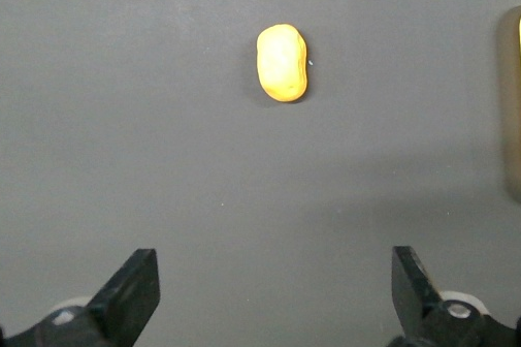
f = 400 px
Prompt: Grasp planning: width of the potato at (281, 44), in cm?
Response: It measures about 5.8 cm.

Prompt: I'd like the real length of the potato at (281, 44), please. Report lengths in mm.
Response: Somewhere around 94 mm.

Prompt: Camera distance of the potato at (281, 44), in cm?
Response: I'd say 47.3 cm.

